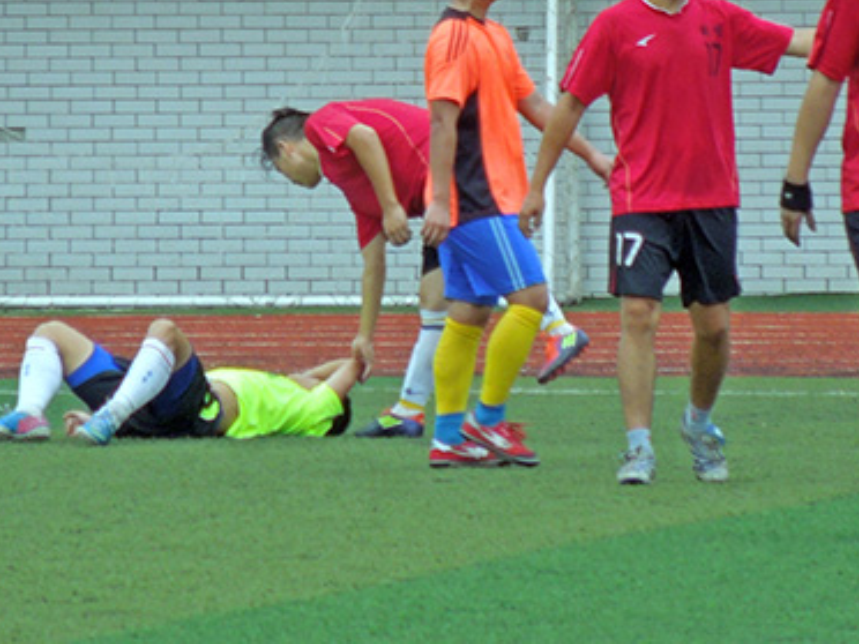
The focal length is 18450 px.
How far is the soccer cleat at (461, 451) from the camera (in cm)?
5660.0
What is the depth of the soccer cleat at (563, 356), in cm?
6120.0
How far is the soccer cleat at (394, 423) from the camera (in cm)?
6100.0
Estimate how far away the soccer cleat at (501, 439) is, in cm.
5630.0
